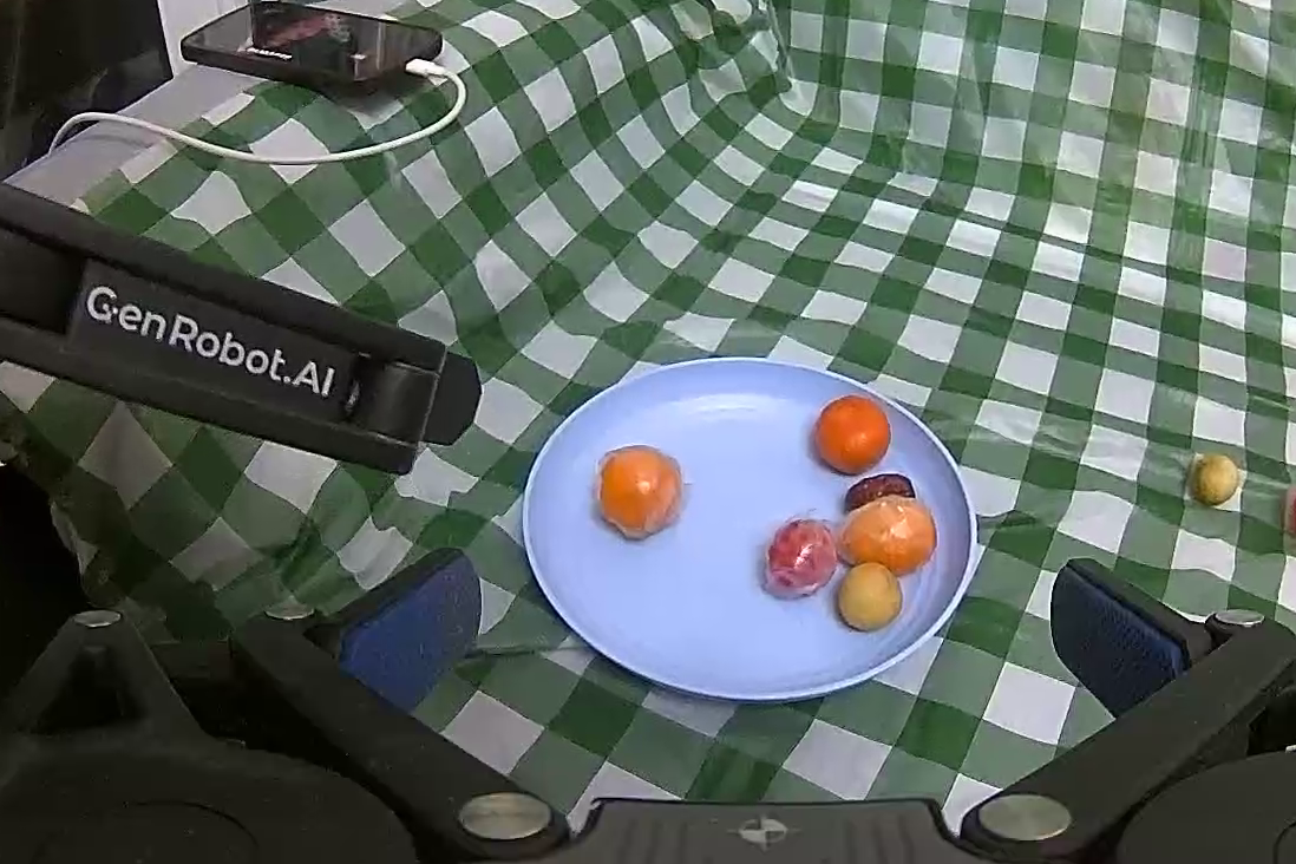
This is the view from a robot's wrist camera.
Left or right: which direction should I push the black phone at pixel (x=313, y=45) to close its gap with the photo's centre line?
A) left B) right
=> B
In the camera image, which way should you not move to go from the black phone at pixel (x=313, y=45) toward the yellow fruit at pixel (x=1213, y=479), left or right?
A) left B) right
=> A
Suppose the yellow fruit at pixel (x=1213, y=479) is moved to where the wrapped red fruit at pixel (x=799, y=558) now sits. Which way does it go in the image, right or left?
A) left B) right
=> A
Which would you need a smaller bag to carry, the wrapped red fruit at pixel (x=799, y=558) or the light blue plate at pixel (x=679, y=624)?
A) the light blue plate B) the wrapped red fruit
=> B
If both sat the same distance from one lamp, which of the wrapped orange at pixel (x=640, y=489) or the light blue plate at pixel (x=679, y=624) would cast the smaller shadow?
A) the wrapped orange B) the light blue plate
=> A
